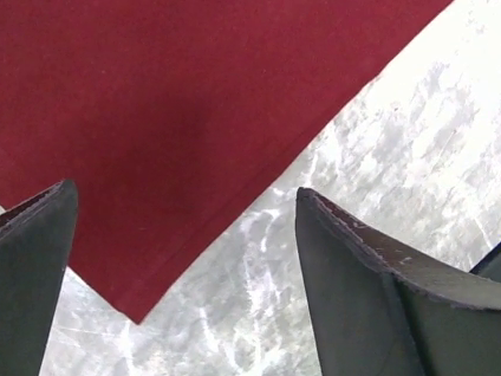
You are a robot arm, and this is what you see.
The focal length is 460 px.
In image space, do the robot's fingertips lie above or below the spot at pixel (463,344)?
above
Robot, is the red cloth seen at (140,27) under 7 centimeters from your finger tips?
no
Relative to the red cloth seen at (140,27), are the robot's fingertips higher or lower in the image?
lower
